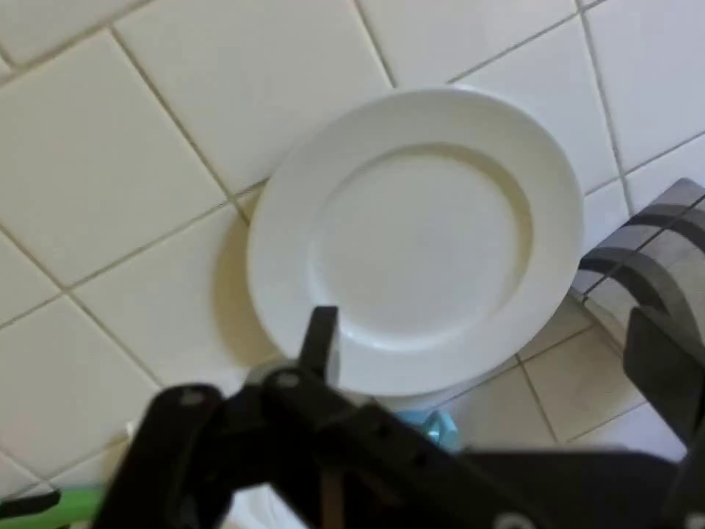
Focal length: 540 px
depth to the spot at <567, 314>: 395 millimeters.
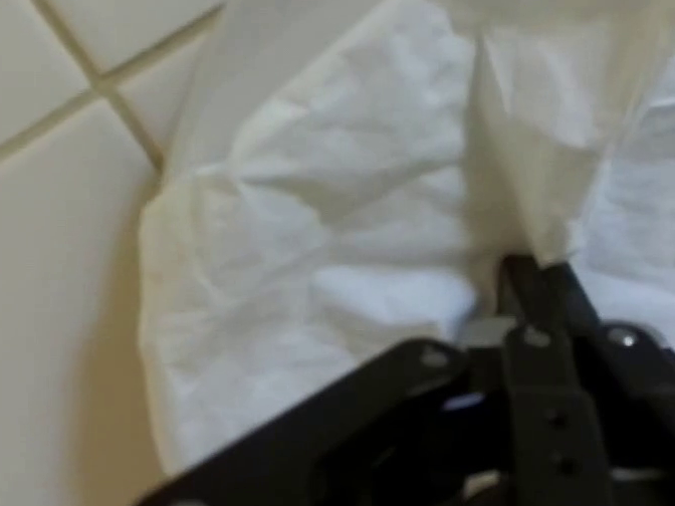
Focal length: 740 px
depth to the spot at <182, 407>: 173 millimeters.
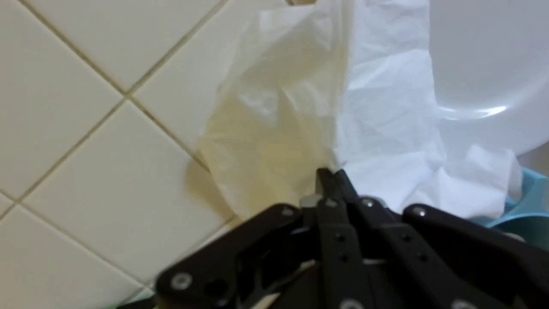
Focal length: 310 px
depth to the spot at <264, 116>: 170 millimeters.
